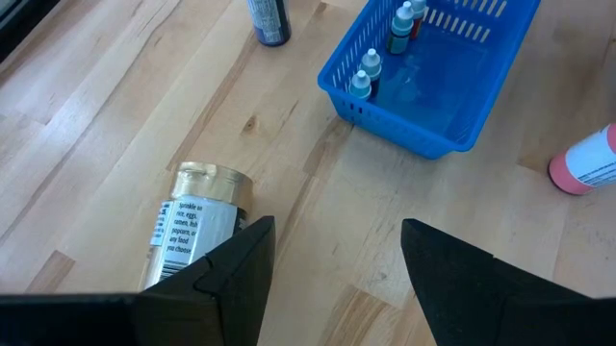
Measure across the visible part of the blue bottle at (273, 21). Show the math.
Physical size: about 3.1 cm
Edges: (253, 24), (287, 19)
Size in pixels = sqrt((287 - 253)^2 + (24 - 19)^2) = 34 px
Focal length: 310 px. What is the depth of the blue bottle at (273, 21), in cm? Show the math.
Distance from the camera = focal length * physical size / size in pixels = 310 * 3.1 / 34 = 28.3 cm
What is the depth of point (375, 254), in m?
0.233
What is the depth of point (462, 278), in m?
0.071
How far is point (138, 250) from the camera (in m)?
0.246
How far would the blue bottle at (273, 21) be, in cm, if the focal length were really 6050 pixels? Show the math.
Distance from the camera = focal length * physical size / size in pixels = 6050 * 3.1 / 34 = 551.6 cm
